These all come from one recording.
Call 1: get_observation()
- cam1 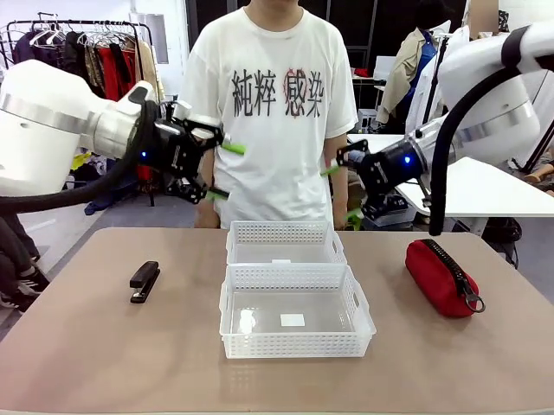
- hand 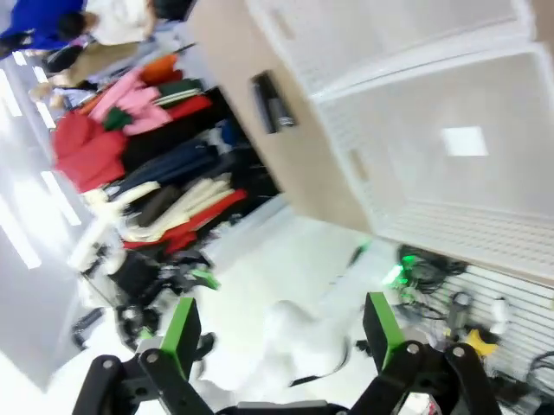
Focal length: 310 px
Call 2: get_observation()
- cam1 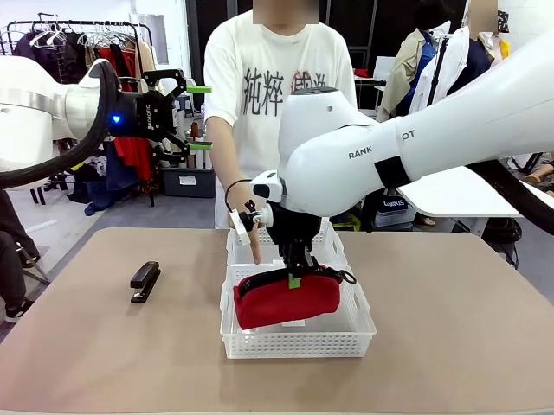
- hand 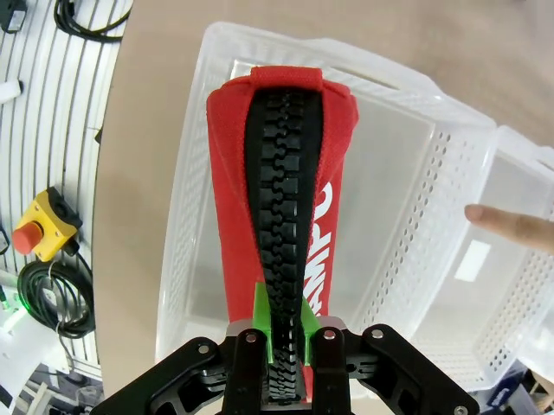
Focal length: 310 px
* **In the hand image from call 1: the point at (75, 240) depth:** 365 cm.
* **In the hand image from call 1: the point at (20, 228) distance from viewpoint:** 231 cm.
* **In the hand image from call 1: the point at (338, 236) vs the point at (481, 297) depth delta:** 149 cm.
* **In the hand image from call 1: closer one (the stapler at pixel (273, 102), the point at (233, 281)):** The stapler at pixel (273, 102).
